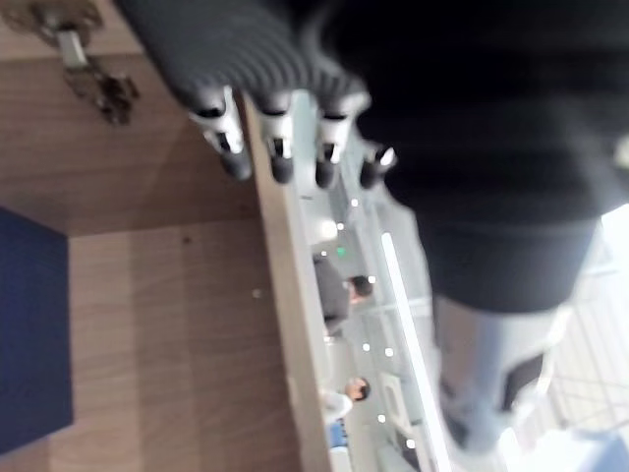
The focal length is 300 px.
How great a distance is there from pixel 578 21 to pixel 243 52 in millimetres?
55

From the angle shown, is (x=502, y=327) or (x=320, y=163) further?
(x=320, y=163)

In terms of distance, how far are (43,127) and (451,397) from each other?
0.33m

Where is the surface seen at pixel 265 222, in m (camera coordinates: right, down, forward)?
(-0.036, -0.014, 0.192)

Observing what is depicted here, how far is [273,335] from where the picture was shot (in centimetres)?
48.7

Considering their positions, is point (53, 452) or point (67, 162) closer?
point (67, 162)

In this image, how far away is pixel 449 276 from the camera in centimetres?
7.3

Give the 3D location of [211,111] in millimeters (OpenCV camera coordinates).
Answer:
(-33, -40, 89)

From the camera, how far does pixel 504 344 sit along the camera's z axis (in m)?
0.08

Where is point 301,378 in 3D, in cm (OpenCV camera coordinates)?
(-1.1, 7.5, 16.8)

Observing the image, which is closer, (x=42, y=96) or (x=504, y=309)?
(x=504, y=309)

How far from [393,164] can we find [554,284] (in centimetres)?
4.3

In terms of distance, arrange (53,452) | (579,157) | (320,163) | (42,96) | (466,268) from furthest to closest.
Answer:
(53,452) > (42,96) > (320,163) > (466,268) > (579,157)

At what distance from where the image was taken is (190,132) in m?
0.27

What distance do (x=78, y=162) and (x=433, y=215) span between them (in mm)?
345

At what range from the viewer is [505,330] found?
7.6cm

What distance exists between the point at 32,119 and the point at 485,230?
310mm

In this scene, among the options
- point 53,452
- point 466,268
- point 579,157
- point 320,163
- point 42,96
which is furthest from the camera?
point 53,452

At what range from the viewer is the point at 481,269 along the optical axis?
6.7 cm

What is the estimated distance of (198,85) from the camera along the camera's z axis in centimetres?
7.2

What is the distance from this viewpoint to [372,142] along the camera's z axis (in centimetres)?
6.3

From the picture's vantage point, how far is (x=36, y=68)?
0.18 m

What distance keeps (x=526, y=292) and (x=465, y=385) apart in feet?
0.16
